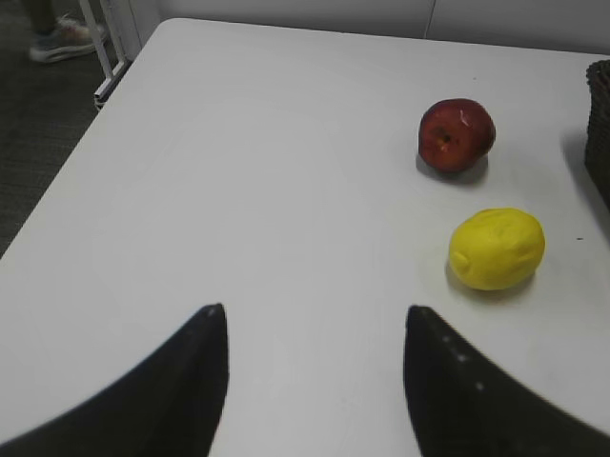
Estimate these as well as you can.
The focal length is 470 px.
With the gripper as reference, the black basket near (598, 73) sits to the right.
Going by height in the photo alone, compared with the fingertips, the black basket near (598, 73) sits higher.
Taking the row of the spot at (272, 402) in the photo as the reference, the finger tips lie above it.
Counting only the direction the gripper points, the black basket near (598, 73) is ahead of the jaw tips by 34.3 cm.
